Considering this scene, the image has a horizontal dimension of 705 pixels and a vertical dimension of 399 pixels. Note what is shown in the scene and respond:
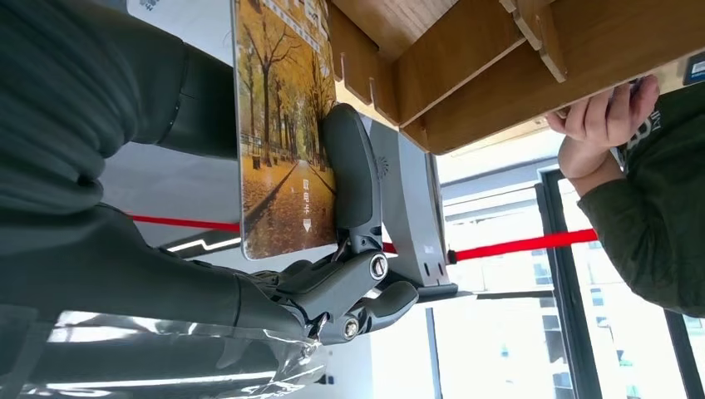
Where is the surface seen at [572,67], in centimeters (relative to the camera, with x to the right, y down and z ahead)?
(12.8, -7.9, 20.5)

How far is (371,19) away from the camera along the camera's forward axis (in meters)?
0.231

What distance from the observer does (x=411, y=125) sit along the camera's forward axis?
264 millimetres

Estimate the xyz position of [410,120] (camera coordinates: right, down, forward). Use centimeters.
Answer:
(4.0, -5.8, 24.5)

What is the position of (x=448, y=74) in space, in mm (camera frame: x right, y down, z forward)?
(61, -82, 224)

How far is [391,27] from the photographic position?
236 millimetres

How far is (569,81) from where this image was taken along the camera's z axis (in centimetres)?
20.6

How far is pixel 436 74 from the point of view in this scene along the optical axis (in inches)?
9.11

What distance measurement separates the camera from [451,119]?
25.8 centimetres

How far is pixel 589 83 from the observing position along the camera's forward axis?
198 mm

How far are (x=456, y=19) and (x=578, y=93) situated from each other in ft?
0.280

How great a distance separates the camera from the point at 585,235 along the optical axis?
1319 mm

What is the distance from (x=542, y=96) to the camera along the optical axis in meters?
0.215
